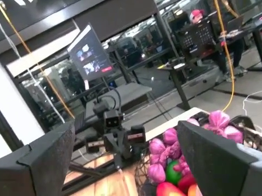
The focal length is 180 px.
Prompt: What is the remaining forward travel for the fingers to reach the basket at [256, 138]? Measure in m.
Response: Something like 0.250 metres.

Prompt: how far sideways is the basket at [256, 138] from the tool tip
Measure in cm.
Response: For the basket at [256, 138]: 32.3 centimetres to the right.

